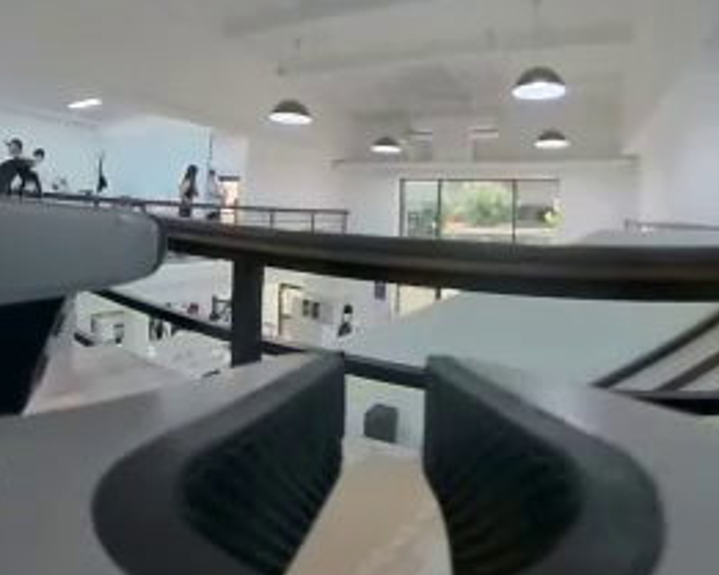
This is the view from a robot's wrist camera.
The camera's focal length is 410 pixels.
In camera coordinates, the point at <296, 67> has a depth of 501 cm.
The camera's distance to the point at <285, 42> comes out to 457 cm.
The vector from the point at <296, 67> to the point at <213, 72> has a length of 112 cm.
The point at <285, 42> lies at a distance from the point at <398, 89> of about 172 cm.
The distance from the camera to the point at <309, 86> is 525 cm.
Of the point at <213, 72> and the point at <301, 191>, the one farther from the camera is the point at <301, 191>.
